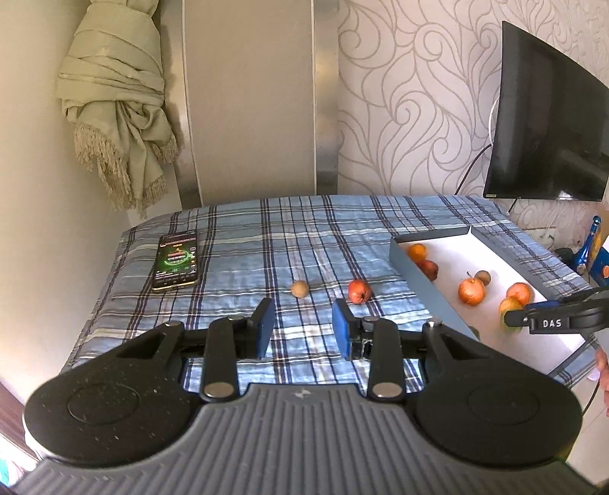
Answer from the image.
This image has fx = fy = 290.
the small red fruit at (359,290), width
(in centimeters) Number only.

3.3

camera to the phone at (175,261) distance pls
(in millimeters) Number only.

443

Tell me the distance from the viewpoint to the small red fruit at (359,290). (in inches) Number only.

14.1

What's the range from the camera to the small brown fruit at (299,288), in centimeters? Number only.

37.5

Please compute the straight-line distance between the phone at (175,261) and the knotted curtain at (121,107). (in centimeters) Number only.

34.2

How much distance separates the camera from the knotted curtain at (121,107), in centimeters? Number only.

44.4

